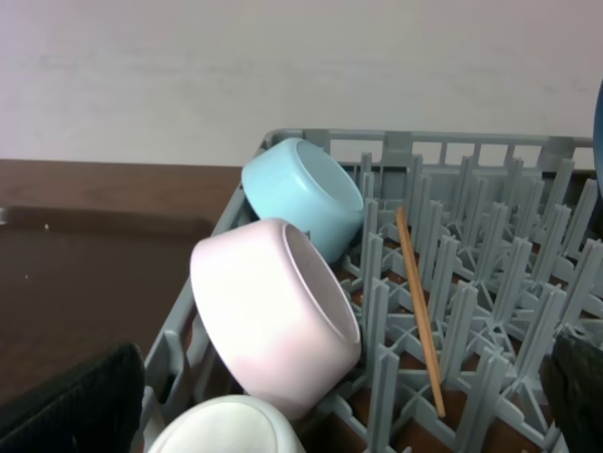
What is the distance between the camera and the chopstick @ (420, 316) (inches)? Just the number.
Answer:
12.2
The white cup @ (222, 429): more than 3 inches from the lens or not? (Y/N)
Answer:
Y
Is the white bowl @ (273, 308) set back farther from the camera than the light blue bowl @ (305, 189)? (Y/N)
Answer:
N
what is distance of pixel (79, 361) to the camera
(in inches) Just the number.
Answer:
12.5
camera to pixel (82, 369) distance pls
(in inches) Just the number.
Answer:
3.2
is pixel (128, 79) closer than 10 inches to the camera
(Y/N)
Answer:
N
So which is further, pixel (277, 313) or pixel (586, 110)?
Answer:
pixel (586, 110)
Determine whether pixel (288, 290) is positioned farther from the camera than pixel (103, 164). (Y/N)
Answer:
N
